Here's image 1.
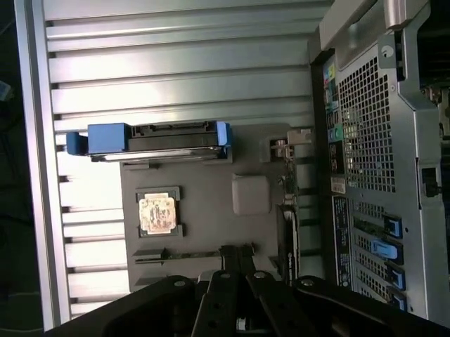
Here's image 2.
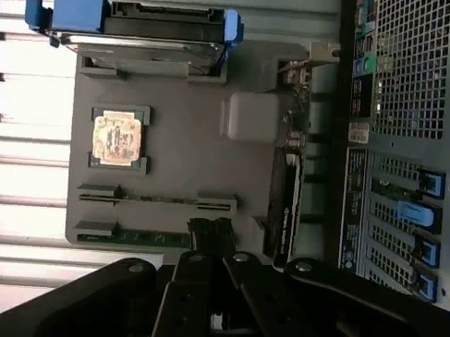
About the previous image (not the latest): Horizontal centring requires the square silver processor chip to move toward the right.
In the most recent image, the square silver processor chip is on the left.
